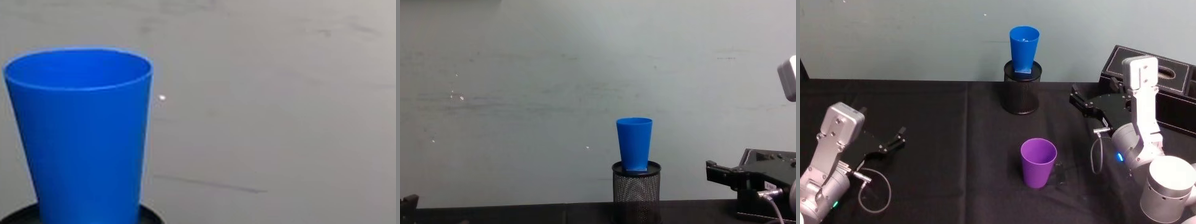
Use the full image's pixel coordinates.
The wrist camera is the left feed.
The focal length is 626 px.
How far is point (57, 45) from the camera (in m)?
0.631
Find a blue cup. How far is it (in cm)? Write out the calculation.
Location: (83, 148)
Endpoints: (24, 150), (143, 150)
Size in the image = 143 − 24 = 119 px
True size ≈ 5.0 cm
Depth = focal length × true size ÷ size in the image = 626 × 5.0 ÷ 119 = 26.3 cm
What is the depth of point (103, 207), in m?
0.278
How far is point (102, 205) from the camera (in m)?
0.277
